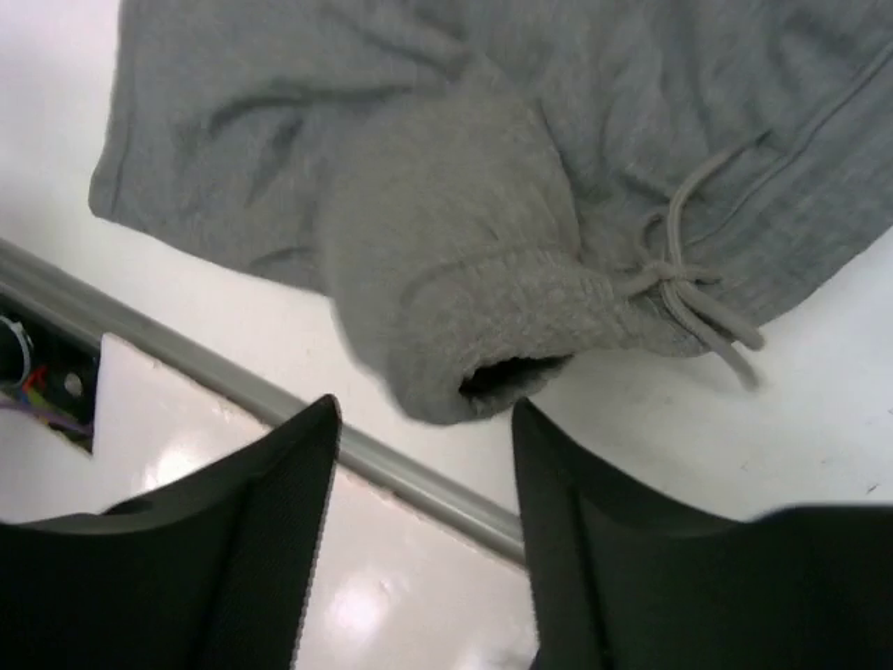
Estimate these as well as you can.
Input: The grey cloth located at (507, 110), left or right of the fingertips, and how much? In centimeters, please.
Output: 3.4 centimeters right.
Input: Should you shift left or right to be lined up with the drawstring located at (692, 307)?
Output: Right.
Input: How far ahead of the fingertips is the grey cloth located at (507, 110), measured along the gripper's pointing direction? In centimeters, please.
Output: 16.8 centimeters.
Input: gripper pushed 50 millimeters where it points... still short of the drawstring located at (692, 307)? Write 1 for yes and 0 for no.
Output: 1
